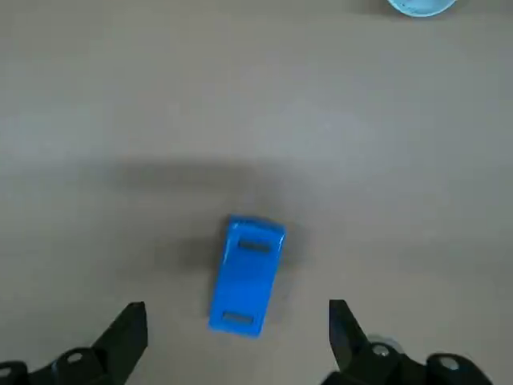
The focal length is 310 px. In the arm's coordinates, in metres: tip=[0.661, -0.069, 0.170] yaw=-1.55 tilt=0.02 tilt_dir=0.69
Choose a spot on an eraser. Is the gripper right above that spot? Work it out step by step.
Eraser: at (247, 274)
Going straight down, the gripper lands at: (251, 239)
Gap right in the image ≈ -0.004 m
Gap up in the image ≈ -0.033 m
Image right, in the arm's axes = (cos(yaw), sin(yaw)) = (cos(-1.55), sin(-1.55)) = (0.021, -1.000)
Image up, in the arm's axes = (-sin(yaw), cos(yaw)) = (1.000, 0.021)
Move = gap right × image right + gap up × image up = -0.004 × (0.021, -1.000) + (-0.033) × (1.000, 0.021) = (-0.033, 0.003) m
New position = tip + move = (0.661, -0.069) + (-0.033, 0.003) = (0.628, -0.066) m
Length of the move = √((-0.033)² + 0.003²) = 0.033 m
Lined up (within 0.02 m)? 0.033 ≥ 0.02, so no
